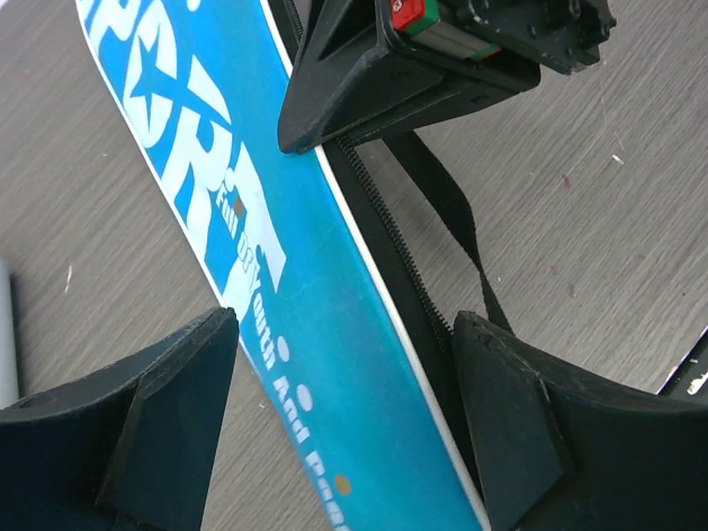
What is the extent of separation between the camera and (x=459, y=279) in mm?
287

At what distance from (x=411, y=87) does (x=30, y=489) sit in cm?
11.2

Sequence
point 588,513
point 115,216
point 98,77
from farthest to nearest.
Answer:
point 98,77, point 115,216, point 588,513

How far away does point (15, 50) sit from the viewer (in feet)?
1.494

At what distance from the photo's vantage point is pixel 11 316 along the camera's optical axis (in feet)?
1.141

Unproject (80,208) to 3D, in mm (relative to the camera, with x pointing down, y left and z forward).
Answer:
(-49, 235, 376)

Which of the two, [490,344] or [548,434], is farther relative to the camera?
[490,344]

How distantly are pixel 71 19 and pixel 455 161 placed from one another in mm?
425

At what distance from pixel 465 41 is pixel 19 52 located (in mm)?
540

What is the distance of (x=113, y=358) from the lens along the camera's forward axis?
0.328m

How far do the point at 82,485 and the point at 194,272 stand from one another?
283mm

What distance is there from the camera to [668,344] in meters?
0.250

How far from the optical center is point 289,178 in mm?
175

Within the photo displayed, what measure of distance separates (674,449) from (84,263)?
1.321 ft

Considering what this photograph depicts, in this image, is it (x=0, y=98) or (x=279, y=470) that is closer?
(x=279, y=470)

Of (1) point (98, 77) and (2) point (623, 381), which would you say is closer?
(2) point (623, 381)

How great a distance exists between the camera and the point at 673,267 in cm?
26.0

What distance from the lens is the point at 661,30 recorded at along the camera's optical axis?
30.5cm

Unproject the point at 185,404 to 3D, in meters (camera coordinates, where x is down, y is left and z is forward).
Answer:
(0.032, 0.039, 0.102)

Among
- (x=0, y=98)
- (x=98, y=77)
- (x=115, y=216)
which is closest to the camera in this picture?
(x=115, y=216)

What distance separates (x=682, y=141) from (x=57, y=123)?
1.671ft

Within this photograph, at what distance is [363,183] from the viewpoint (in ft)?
0.509

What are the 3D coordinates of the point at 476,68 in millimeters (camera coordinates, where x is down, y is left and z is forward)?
(-50, -31, 112)
